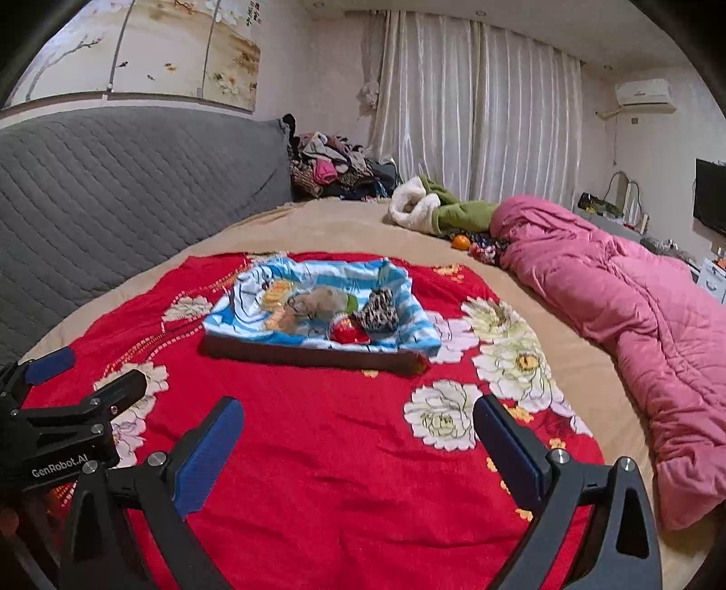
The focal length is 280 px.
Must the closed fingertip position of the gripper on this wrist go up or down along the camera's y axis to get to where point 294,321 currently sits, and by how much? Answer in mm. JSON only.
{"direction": "up", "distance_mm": 30}

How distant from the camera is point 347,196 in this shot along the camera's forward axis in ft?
6.06

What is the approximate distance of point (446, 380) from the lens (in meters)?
0.34

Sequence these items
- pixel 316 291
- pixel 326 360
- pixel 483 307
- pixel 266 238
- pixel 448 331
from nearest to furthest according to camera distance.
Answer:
pixel 326 360, pixel 316 291, pixel 448 331, pixel 483 307, pixel 266 238

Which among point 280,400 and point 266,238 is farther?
point 266,238

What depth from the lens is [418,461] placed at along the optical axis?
243 mm

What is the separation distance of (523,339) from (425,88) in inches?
104.91

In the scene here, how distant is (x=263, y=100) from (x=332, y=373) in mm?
2091

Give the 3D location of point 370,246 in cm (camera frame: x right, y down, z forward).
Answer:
(3.1, -22.5, 86.2)

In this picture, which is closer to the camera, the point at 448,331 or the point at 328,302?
the point at 328,302

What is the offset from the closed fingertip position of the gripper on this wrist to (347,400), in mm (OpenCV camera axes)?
(-15, 58, 182)

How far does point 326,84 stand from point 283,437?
3049 millimetres

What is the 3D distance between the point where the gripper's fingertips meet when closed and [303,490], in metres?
0.15

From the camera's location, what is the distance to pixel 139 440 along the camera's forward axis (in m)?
0.22

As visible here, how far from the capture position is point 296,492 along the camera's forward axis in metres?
0.20

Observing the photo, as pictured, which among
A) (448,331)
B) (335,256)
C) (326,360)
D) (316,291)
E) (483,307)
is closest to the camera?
(326,360)

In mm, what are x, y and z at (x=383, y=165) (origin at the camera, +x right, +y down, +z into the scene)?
(210, -1393, 2293)

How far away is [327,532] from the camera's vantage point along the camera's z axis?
0.17 meters

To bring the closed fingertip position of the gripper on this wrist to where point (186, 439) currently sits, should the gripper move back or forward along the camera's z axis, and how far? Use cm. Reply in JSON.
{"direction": "back", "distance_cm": 5.5}

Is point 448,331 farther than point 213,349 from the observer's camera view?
Yes

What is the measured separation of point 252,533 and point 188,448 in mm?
160

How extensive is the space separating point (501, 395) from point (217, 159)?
1.31 meters

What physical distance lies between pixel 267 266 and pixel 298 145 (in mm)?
1840

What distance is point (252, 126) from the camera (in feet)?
4.09

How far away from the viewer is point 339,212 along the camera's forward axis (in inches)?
52.96

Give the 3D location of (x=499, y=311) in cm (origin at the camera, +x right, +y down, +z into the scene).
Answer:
(27.2, -1.2, 49.8)

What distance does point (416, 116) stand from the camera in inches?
81.58
